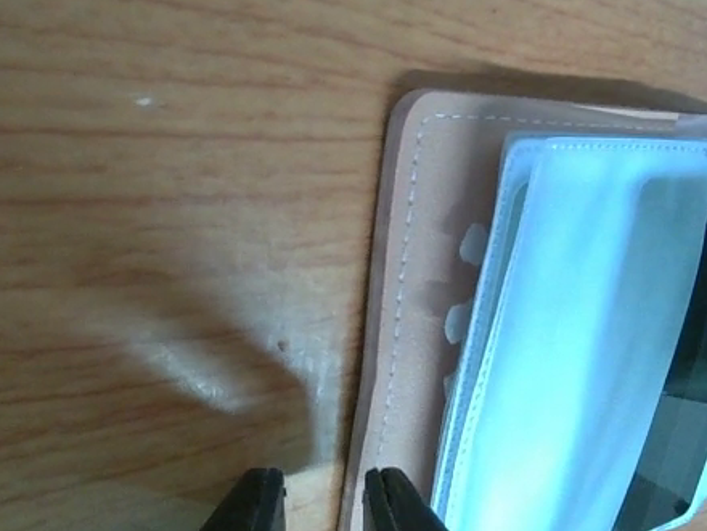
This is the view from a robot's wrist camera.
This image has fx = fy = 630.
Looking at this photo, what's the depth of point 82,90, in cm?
6.6 cm

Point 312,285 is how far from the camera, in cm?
9.1 cm

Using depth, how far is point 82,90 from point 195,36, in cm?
1.4 cm

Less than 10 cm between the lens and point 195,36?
Yes

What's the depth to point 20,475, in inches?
2.9 in

